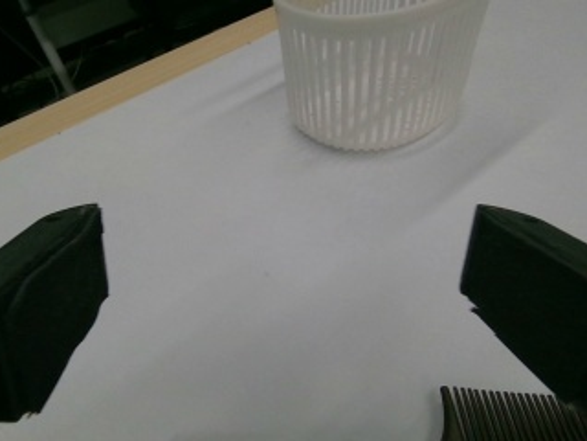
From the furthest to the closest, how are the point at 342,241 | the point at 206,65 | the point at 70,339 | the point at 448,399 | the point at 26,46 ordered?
the point at 26,46, the point at 206,65, the point at 342,241, the point at 448,399, the point at 70,339

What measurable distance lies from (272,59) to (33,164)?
8.83 inches

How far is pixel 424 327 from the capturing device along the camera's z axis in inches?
7.47

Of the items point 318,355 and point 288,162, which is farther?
point 288,162

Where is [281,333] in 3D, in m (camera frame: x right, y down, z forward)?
(-0.006, 0.054, 0.191)

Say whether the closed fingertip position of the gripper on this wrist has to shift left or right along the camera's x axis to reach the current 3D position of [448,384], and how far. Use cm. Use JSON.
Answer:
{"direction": "right", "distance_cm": 6.5}

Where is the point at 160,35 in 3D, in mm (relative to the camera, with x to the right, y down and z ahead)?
(-381, -528, 1105)

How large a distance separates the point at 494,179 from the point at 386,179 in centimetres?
6.3

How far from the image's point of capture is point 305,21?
20.9 cm

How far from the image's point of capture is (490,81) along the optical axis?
319 millimetres

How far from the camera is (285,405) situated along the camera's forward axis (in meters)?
0.169

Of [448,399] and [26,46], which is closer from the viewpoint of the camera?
[448,399]

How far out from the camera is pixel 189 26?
105.1cm

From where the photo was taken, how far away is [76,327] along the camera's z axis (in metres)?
0.080

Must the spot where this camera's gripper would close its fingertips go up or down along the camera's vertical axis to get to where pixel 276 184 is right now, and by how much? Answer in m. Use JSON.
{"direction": "up", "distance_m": 0.031}

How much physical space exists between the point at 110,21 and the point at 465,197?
1.676 m

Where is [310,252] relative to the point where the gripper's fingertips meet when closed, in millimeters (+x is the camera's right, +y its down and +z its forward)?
(10, 10, 108)

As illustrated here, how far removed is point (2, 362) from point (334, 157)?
236mm

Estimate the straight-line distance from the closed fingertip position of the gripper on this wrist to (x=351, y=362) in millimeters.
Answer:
91

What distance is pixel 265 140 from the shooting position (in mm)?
290

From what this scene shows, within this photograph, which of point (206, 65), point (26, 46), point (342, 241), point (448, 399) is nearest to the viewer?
point (448, 399)

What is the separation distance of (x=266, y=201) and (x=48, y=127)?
260mm

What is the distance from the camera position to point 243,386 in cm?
17.5

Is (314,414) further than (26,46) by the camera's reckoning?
No

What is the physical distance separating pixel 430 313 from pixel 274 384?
0.081 metres

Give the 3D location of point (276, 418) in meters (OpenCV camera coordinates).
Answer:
(-0.008, 0.083, 0.166)

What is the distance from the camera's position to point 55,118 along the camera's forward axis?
0.374 m
